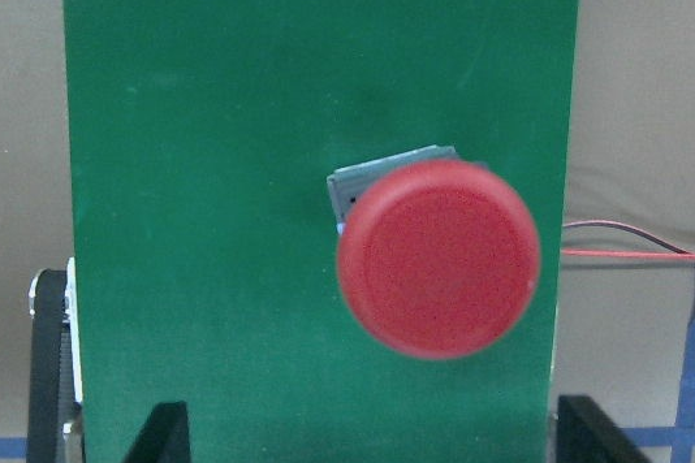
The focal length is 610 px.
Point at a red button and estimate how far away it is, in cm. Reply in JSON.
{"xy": [440, 258], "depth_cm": 13.7}
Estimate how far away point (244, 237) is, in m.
0.183
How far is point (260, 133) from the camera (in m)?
0.178
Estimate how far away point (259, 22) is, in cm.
17.2
